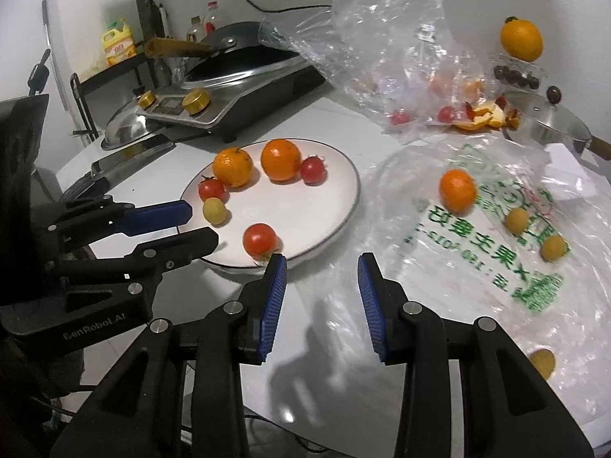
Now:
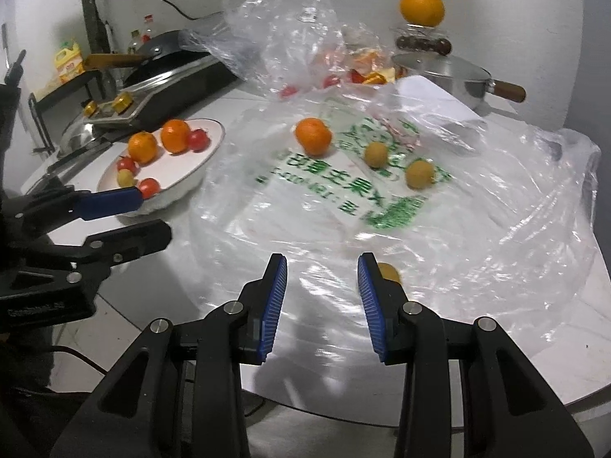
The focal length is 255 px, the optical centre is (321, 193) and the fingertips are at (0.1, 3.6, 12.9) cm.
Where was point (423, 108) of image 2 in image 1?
[569, 184]
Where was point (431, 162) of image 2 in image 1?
[562, 236]
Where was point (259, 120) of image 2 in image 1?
[397, 163]
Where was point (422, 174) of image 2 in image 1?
[557, 249]
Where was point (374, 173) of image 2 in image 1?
[514, 241]
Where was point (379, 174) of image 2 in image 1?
[518, 242]
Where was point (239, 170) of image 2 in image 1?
[383, 224]
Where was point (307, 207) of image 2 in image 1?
[464, 280]
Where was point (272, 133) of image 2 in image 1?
[410, 179]
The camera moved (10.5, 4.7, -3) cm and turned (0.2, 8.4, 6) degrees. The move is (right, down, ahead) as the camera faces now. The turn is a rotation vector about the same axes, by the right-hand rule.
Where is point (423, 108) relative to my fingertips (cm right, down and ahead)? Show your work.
In image 1: (569, 184)
Lens distortion: too large to triangulate
Depth by eye: about 21.3 cm
Right of the camera: about 9.5 cm
Down from the camera: about -7.8 cm
Offset = (right, down, depth) - fingertips = (9.5, -7.8, 21.3) - (0.1, 3.6, 12.9) = (9.4, -11.4, 8.4) cm
Would the fingertips close on that exact spot? no
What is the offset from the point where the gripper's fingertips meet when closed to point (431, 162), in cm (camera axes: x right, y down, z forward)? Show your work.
In image 1: (562, 236)
Lens distortion: too large to triangulate
Depth by eye: about 22.8 cm
Right of the camera: about 10.6 cm
Down from the camera: about -3.0 cm
Offset = (right, down, depth) - fingertips = (10.6, -3.0, 22.8) - (0.1, 3.6, 12.9) = (10.5, -6.6, 9.9) cm
Would the fingertips close on that exact spot? no
